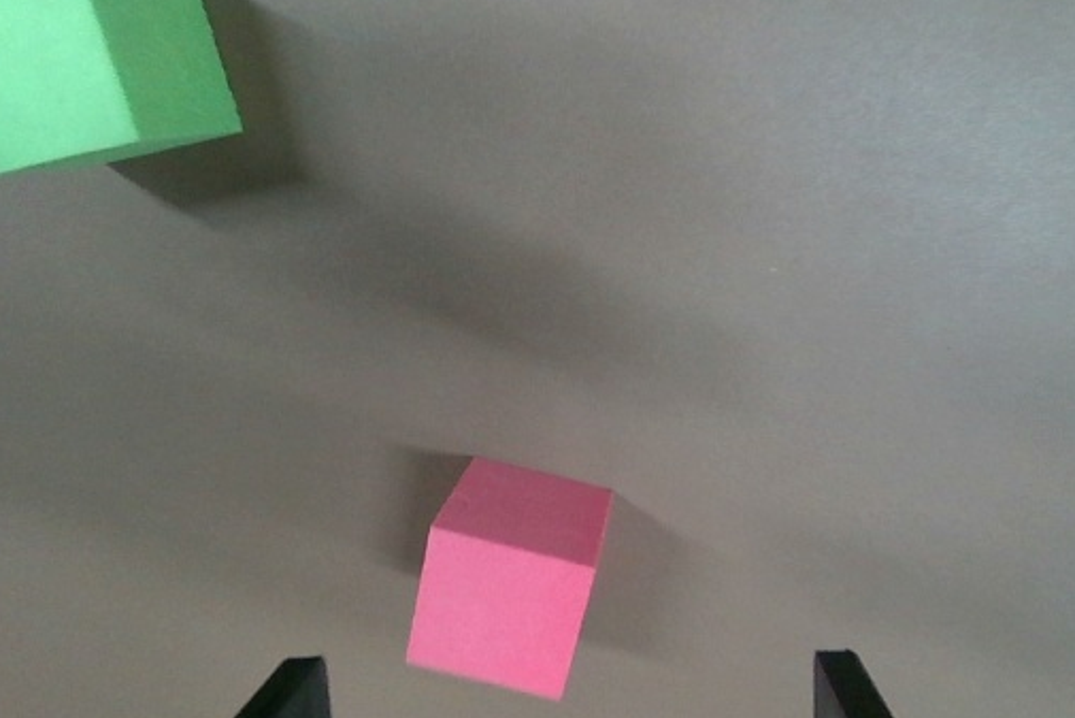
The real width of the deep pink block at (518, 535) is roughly 0.057 m.
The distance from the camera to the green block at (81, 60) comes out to 0.243 m.
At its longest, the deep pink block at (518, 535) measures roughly 0.081 m.
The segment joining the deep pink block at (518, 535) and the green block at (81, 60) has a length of 0.200 m.
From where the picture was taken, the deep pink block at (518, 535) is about 0.289 m away.
